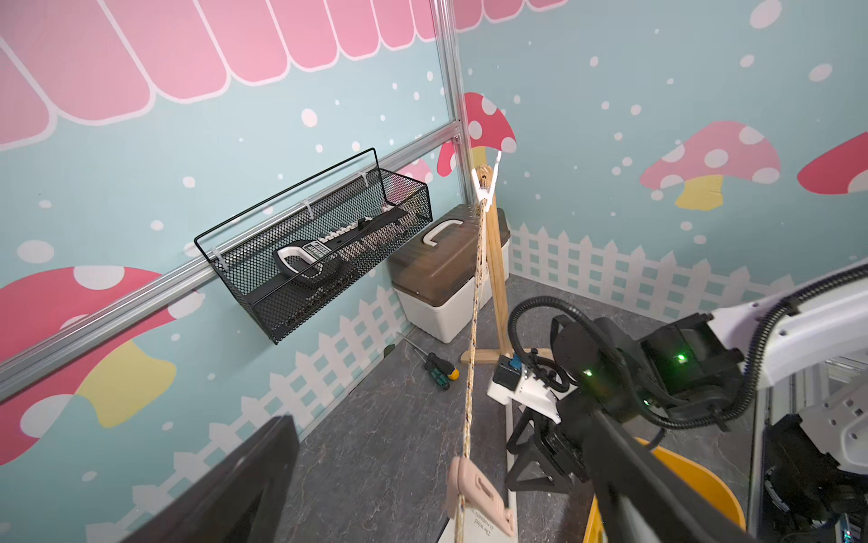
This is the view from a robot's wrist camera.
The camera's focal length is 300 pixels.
[INFO] the white clothespin at 483,193 side relative to gripper (left/right): right
[INFO] the white clothespin at 483,193 forward distance from tips along the gripper's axis (cm): 33.0
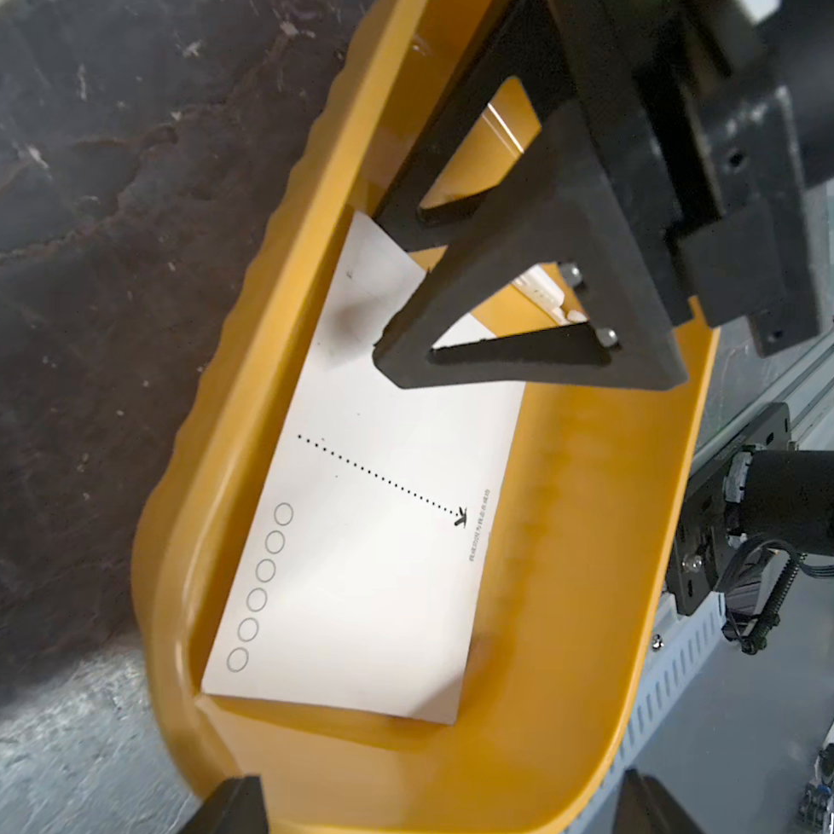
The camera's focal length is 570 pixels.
[INFO] the yellow tray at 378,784 side relative to gripper (left/right): left
[INFO] the yellow tray forward distance from tips along the gripper's axis (cm): 3.8
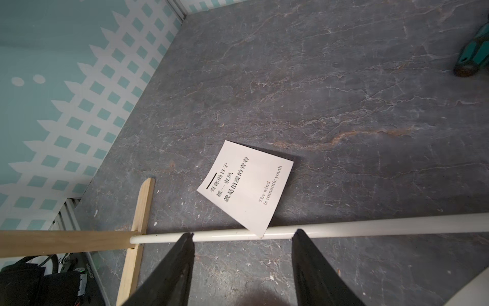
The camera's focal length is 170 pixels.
[INFO] the wooden post at 141,215 side relative to gripper (left/right): left
[INFO] the wooden post at 141,215 forward distance from tips along the gripper's axis (cm): 18.7
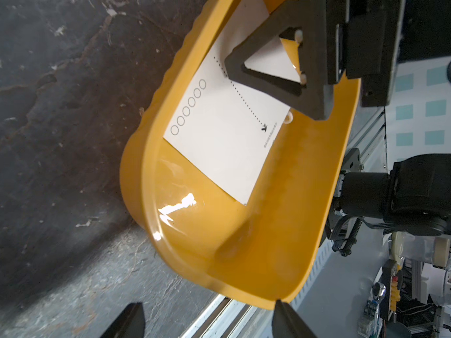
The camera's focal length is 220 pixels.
[INFO] the yellow tray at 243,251 side relative to gripper (left/right): right
[INFO] the yellow tray forward distance from tips along the gripper's axis (cm): 9.5
